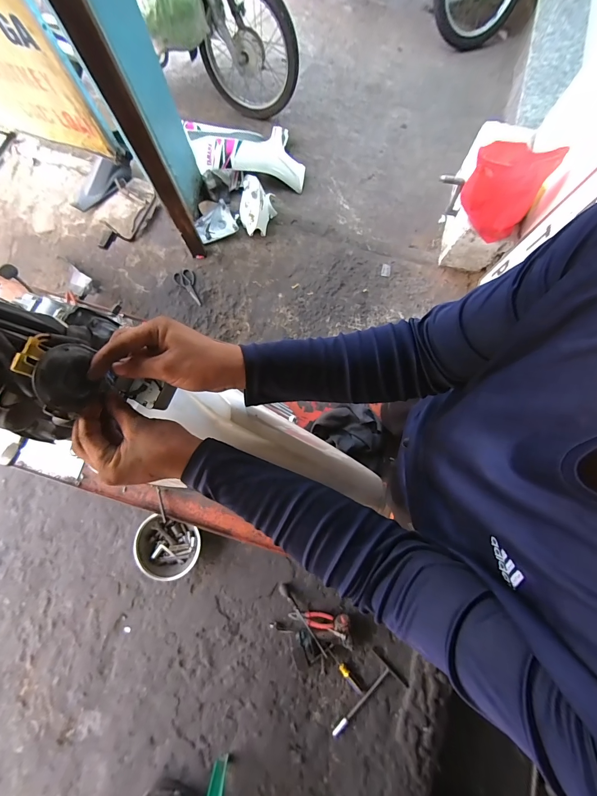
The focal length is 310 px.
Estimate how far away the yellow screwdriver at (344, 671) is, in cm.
124.4
